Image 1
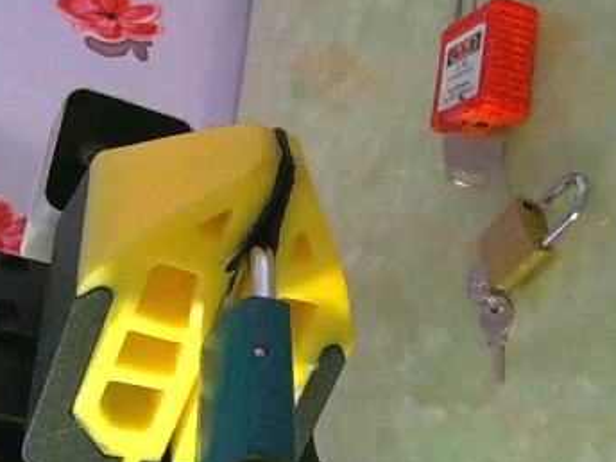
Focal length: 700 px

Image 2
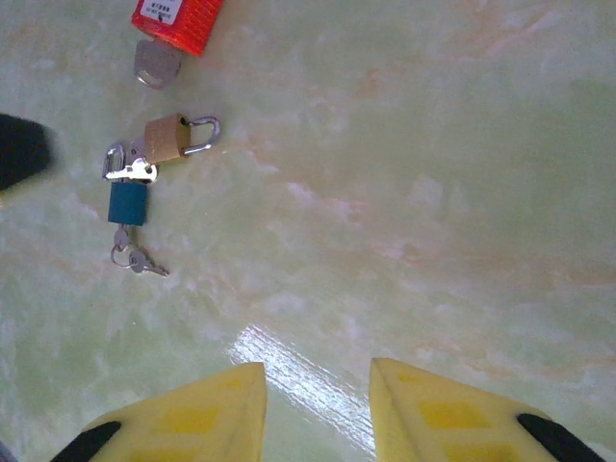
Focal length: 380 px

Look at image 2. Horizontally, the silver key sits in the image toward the left.
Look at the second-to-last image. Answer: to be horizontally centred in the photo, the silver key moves left.
